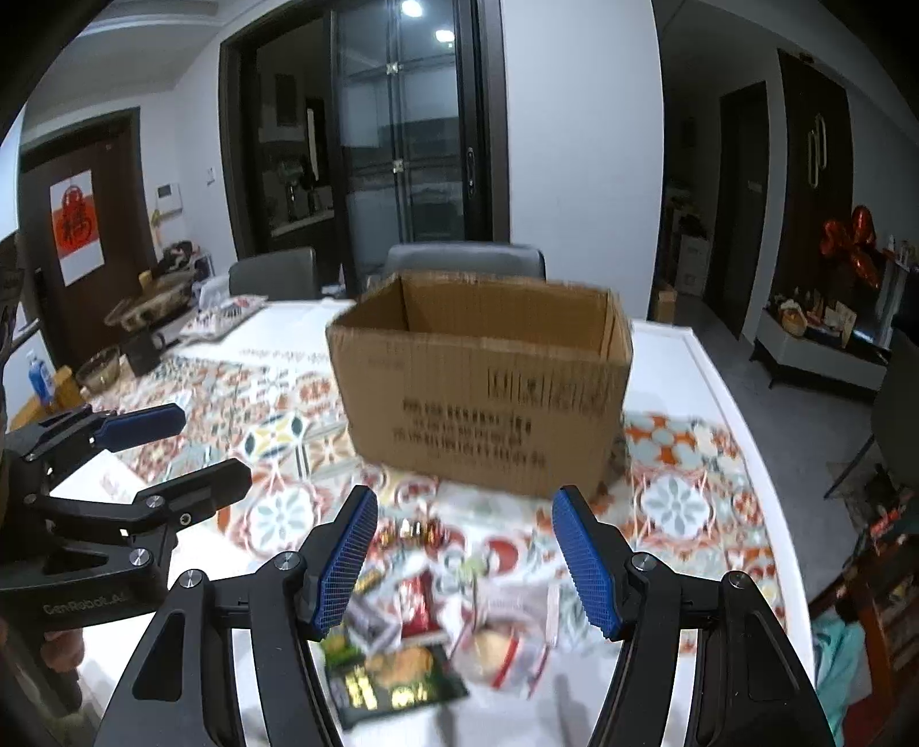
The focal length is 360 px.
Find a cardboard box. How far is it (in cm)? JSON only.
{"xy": [489, 382], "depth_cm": 24.2}
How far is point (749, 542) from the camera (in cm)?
23.1
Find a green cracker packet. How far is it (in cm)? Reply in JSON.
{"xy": [378, 685], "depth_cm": 16.7}
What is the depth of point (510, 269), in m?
0.699
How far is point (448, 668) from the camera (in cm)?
18.5
